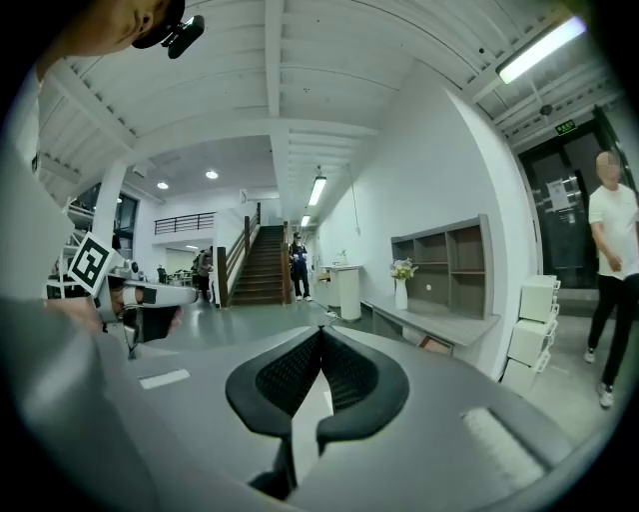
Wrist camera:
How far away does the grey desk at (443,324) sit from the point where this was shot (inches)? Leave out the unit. 25.9
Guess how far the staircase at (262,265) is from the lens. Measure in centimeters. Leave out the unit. 385.0
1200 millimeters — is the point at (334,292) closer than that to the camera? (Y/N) N.
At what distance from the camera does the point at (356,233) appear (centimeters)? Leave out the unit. 250.0
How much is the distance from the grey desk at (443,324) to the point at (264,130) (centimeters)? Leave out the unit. 235.5
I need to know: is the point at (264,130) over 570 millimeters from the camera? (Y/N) Y.
